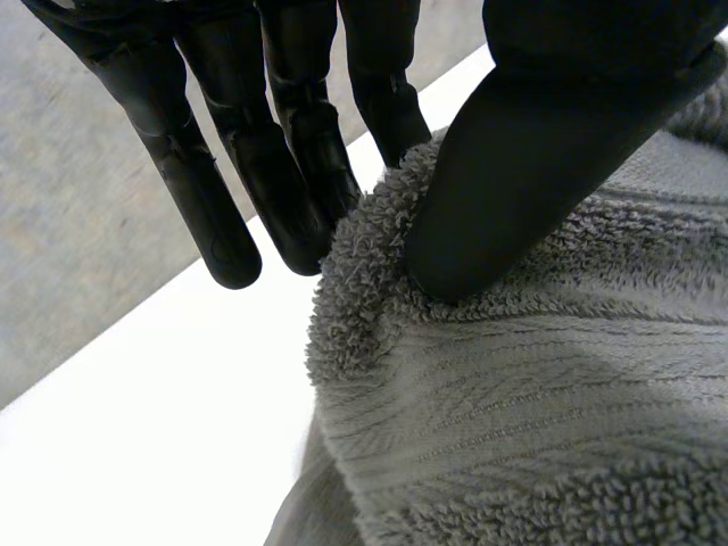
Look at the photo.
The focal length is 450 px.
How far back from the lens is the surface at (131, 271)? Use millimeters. ~618 mm
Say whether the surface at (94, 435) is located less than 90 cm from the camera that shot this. yes
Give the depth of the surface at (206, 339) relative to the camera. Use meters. ~0.44 m
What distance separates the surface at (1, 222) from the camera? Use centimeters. ~53 cm
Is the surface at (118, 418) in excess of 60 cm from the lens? no
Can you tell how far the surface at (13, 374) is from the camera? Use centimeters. ~57 cm
